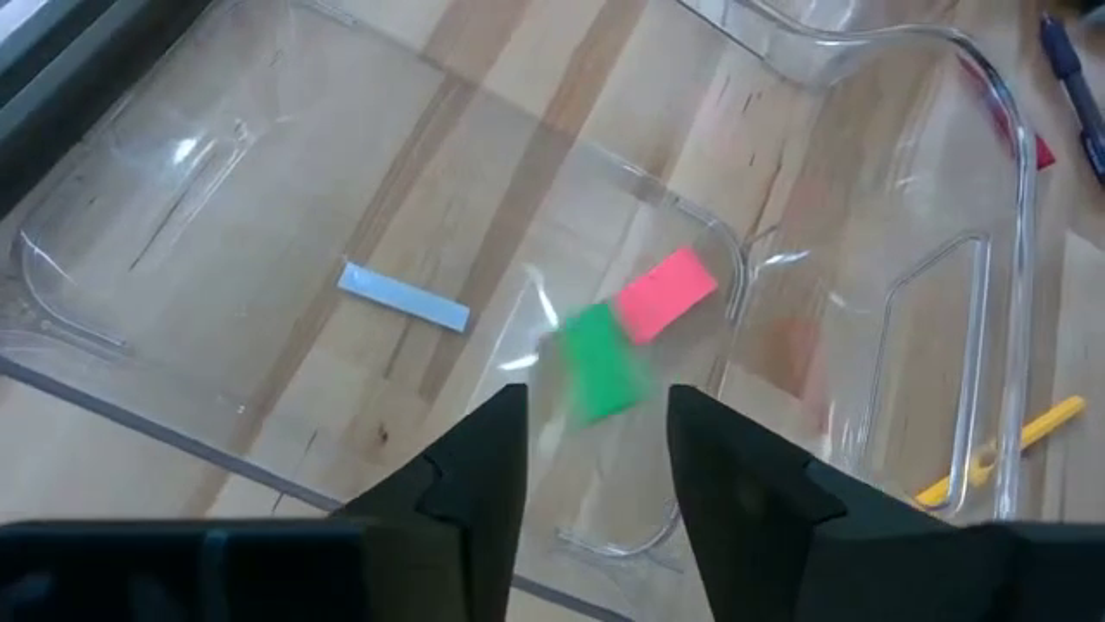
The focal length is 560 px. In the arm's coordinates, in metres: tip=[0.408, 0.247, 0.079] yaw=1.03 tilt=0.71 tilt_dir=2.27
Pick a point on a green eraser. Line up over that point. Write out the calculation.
Green eraser: at (605, 368)
Going straight down, the gripper lands at: (519, 448)
Offset right in the picture: about 0.031 m
Offset up in the picture: about 0.028 m
Picture right, in the arm's axes = (cos(yaw), sin(yaw)) = (cos(1.03), sin(1.03)) = (0.515, 0.857)
Picture up, in the arm's axes = (-sin(yaw), cos(yaw)) = (-0.857, 0.515)
Move = offset right * picture right + offset up * picture up = 0.031 * (0.515, 0.857) + 0.028 * (-0.857, 0.515) = (-0.008, 0.041) m
Goal = tip + move = (0.408, 0.247) + (-0.008, 0.041) = (0.400, 0.288) m
Length of the move = sqrt((-0.008)^2 + 0.041^2) = 0.042 m
Lined up before the move (within 0.02 m)? 0.042 >= 0.02, so no
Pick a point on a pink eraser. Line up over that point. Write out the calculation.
Pink eraser: at (677, 284)
Going straight down, the gripper lands at: (519, 448)
Offset right in the picture: about 0.060 m
Offset up in the picture: about 0.062 m
Picture right, in the arm's axes = (cos(yaw), sin(yaw)) = (cos(1.03), sin(1.03)) = (0.515, 0.857)
Picture up, in the arm's axes = (-sin(yaw), cos(yaw)) = (-0.857, 0.515)
Move = offset right * picture right + offset up * picture up = 0.060 * (0.515, 0.857) + 0.062 * (-0.857, 0.515) = (-0.022, 0.083) m
Goal = tip + move = (0.408, 0.247) + (-0.022, 0.083) = (0.386, 0.330) m
Length of the move = sqrt((-0.022)^2 + 0.083^2) = 0.086 m
Lined up before the move (within 0.02 m)? 0.086 >= 0.02, so no
